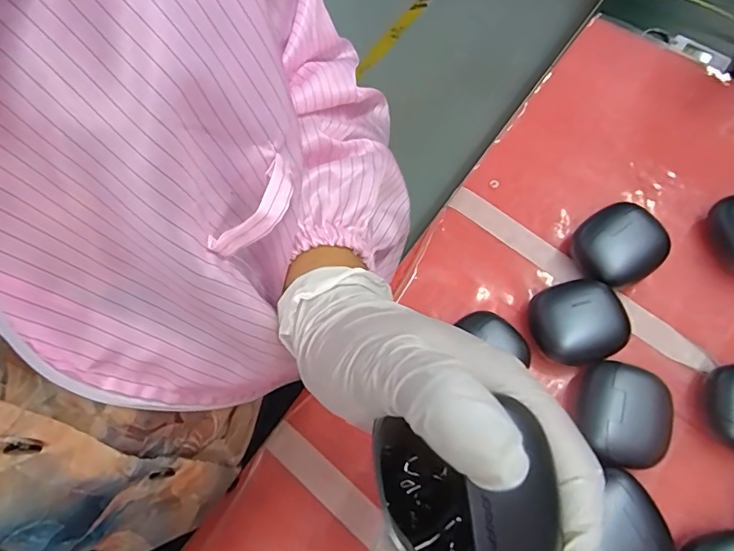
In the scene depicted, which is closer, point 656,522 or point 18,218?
point 18,218

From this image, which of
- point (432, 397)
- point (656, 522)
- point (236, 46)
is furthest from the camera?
point (656, 522)

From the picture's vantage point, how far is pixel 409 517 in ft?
0.529

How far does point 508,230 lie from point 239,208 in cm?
22.9

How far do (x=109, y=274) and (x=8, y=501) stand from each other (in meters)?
0.088

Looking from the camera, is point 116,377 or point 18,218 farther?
point 116,377

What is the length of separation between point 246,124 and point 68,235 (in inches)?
2.56

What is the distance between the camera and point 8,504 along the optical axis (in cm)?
16.9

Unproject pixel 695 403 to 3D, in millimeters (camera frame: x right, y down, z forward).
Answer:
(202, 78, 299)

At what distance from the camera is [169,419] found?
0.676 feet

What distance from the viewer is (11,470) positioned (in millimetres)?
167

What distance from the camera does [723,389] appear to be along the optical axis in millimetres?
280

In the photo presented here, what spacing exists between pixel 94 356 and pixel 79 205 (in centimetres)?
5.5

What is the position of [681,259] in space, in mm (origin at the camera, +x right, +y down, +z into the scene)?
(217, -11, 335)

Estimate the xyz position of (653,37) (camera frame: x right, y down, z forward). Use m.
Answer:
(0.242, -0.201, 0.411)

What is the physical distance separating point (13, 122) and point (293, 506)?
0.242 metres

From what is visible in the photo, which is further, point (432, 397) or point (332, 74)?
point (332, 74)

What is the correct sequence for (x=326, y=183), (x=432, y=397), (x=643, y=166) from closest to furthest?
(x=432, y=397) → (x=326, y=183) → (x=643, y=166)

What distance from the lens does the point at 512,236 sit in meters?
0.344

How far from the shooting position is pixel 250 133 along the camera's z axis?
16.3 centimetres

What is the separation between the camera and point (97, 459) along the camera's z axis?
18.2 cm

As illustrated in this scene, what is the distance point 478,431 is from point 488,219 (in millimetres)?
255

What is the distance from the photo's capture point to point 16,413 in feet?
0.504
